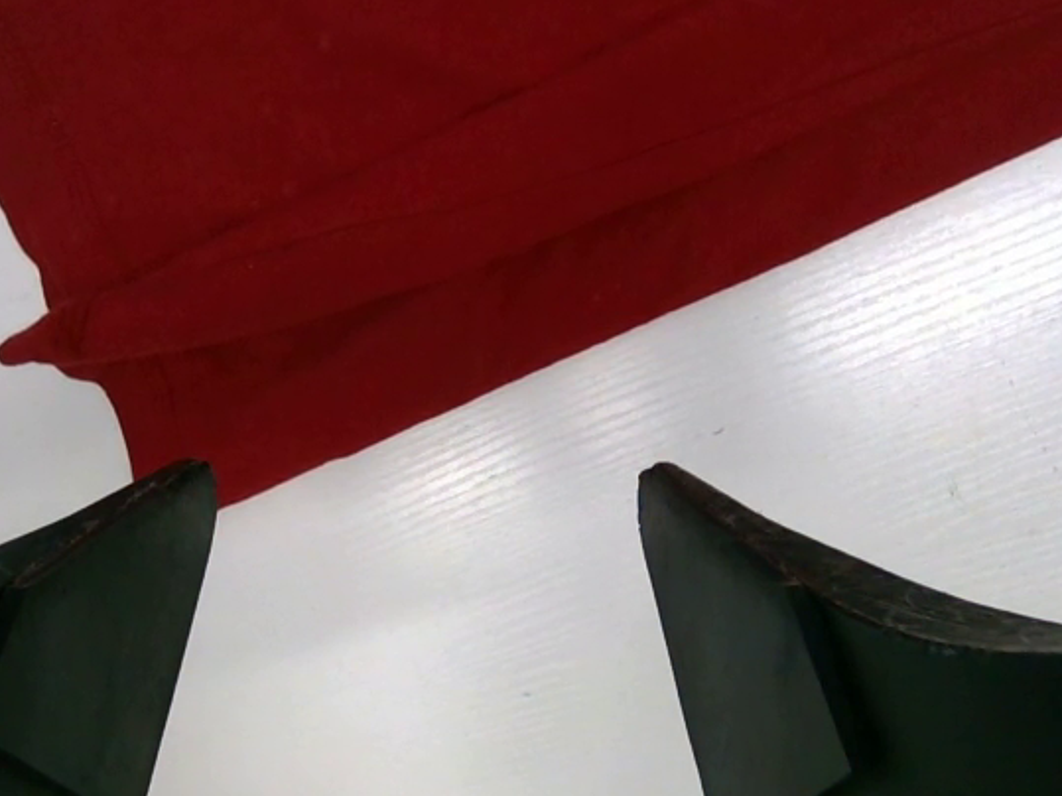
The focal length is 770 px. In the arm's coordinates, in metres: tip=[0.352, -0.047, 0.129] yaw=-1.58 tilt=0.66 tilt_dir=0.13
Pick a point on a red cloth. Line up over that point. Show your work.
Red cloth: pixel (333, 166)
Where the gripper would land: (474, 356)
Offset right in the picture: about -0.044 m
Offset up in the picture: about 0.062 m
Picture right, in the arm's axes = (cos(yaw), sin(yaw)) = (cos(-1.58), sin(-1.58)) = (-0.009, -1.000)
Picture up, in the arm's axes = (-sin(yaw), cos(yaw)) = (1.000, -0.009)
Move = offset right * picture right + offset up * picture up = -0.044 * (-0.009, -1.000) + 0.062 * (1.000, -0.009) = (0.062, 0.043) m
New position = tip + move = (0.352, -0.047) + (0.062, 0.043) = (0.414, -0.004) m
Length of the move = sqrt(0.062^2 + 0.043^2) = 0.075 m
Lined up before the move (within 0.02 m)? 0.075 >= 0.02, so no
